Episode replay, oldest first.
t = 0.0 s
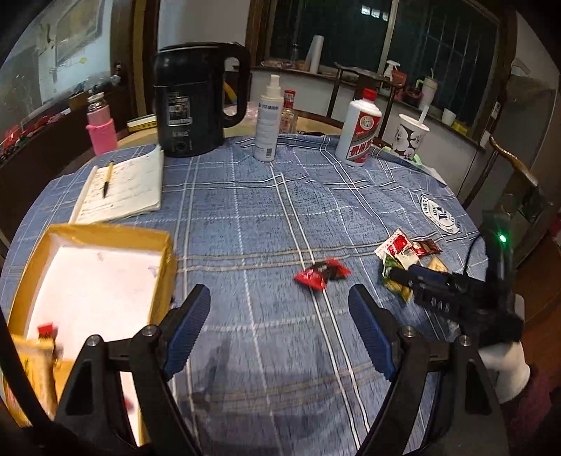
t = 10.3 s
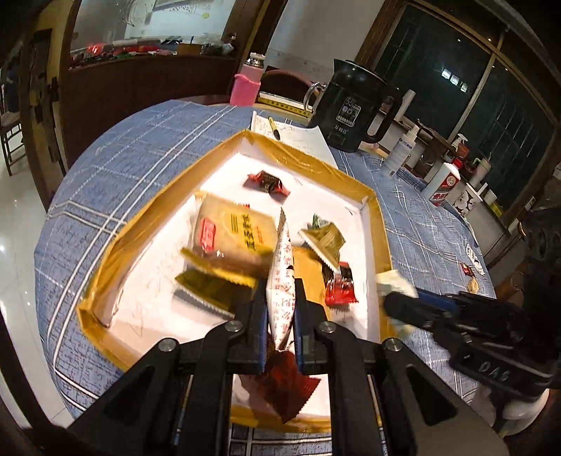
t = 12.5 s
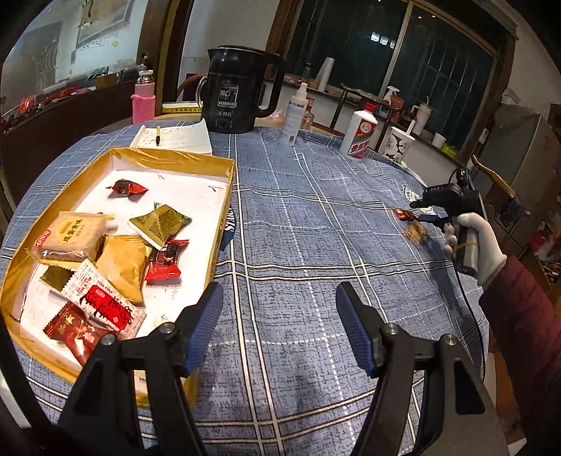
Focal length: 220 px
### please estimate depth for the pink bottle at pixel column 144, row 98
466 millimeters.

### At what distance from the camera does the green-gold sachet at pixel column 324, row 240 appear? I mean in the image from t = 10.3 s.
209 millimeters.

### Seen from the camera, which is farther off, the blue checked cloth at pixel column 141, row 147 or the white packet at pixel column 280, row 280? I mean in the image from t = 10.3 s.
The blue checked cloth.

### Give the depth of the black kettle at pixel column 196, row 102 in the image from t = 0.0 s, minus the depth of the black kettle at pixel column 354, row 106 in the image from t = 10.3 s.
-104 millimeters.

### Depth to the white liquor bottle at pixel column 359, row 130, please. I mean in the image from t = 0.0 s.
391 millimeters.

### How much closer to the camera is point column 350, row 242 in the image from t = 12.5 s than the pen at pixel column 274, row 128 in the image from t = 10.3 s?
134 millimeters.

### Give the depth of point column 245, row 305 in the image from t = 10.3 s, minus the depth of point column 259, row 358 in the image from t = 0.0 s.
-78 millimeters.

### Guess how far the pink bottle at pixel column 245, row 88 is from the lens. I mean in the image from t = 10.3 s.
529 millimeters.

